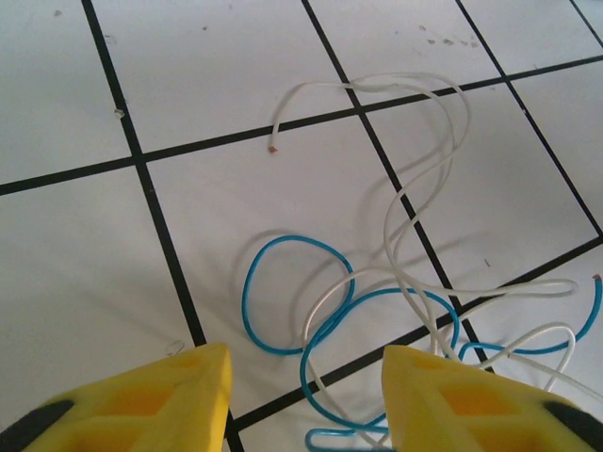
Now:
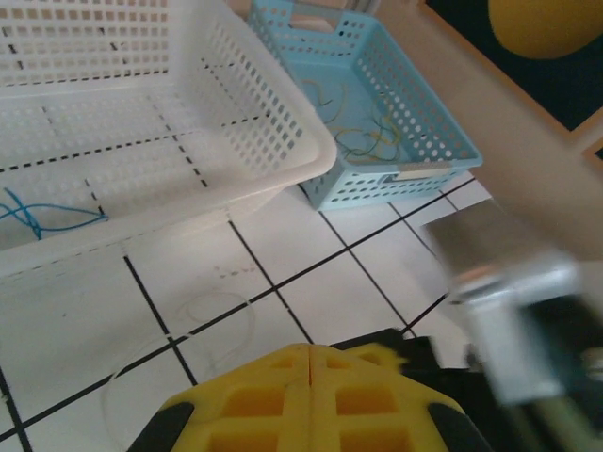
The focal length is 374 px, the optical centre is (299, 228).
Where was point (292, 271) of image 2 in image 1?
[531, 64]
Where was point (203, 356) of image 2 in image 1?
[402, 138]
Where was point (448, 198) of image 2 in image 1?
out of view
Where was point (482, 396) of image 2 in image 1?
moved
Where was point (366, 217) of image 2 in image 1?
out of view
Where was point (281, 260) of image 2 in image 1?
[514, 45]
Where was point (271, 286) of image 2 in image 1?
[501, 75]
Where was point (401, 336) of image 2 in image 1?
moved
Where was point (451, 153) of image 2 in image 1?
out of view
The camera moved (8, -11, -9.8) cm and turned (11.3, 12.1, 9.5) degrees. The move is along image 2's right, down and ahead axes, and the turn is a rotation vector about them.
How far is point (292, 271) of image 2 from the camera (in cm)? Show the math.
In image 1: (531, 64)
Lens distortion: small
Without the rotation = (531, 64) rotated by (-11.3, -12.1, -9.5) degrees = (403, 132)
Shift in y = 132 - 271 = -139 px
Pixels from centre = 132 - 228 = -96 px
Depth = (focal length · move down - pixels from centre · move ahead) / shift = (374 · (-11) - (-96) · (-9.8)) / (-139) = (-4114 - 940.8) / (-139) = -5054.8 / (-139) = 36.4 cm
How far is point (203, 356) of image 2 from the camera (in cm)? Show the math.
In image 1: (402, 138)
Lens distortion: small
Without the rotation = (402, 138) rotated by (-11.3, -12.1, -9.5) degrees = (310, 207)
Shift in y = 207 - 356 = -149 px
Pixels from centre = 207 - 228 = -21 px
Depth = (focal length · move down - pixels from centre · move ahead) / shift = (374 · (-11) - (-21) · (-9.8)) / (-149) = (-4114 - 205.8) / (-149) = -4319.8 / (-149) = 29.0 cm
